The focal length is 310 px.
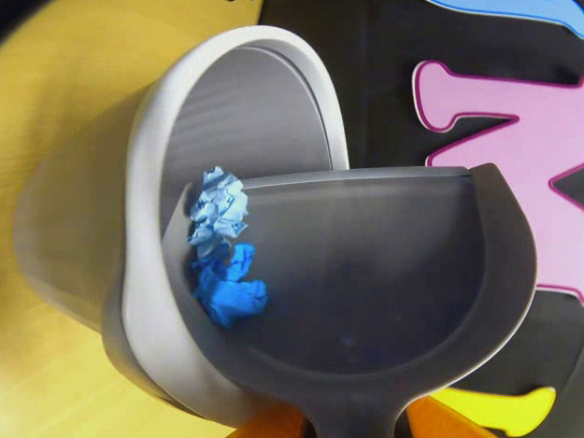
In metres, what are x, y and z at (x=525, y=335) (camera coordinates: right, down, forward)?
(0.345, 0.192, 0.313)

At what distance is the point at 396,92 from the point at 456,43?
0.403 feet

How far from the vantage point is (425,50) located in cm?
31.2

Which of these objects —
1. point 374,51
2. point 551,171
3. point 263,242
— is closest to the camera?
point 263,242

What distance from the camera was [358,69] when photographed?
0.373 metres

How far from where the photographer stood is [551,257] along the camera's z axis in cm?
26.3

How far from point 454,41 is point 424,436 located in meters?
0.453

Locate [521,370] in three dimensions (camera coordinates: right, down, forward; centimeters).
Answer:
(36.2, 27.1, 31.4)

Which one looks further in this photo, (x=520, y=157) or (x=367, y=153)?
(x=367, y=153)

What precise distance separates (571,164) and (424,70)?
22.9 cm

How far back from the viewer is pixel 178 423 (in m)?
0.291

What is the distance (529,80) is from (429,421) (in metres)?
0.414

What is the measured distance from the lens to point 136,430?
0.230 meters

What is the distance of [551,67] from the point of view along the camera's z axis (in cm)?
22.3

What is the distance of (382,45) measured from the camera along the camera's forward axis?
1.139 feet

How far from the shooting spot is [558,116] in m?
0.232

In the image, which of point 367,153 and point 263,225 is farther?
point 367,153

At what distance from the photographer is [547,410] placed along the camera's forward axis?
277mm

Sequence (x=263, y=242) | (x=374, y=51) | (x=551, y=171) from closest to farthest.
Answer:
(x=263, y=242) < (x=551, y=171) < (x=374, y=51)

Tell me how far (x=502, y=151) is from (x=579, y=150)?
0.108m

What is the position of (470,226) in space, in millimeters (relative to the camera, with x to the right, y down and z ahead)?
(104, 2, 154)

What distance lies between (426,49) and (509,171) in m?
0.217

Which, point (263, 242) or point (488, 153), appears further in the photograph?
point (488, 153)
